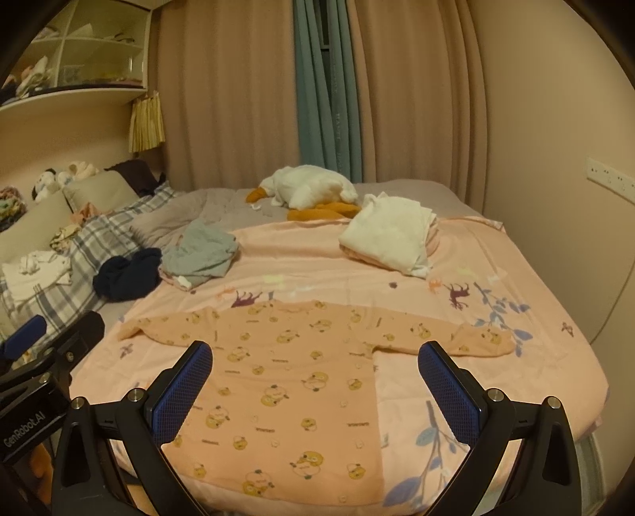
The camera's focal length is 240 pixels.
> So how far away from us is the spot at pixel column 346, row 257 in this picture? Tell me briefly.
Depth: 31.2in.
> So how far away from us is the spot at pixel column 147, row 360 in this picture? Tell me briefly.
Depth: 18.1in.
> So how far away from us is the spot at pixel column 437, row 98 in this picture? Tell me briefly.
Depth: 43.2in.
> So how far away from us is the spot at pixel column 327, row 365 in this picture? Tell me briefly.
Depth: 17.6in.
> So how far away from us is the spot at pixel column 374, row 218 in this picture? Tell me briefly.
Depth: 29.0in.
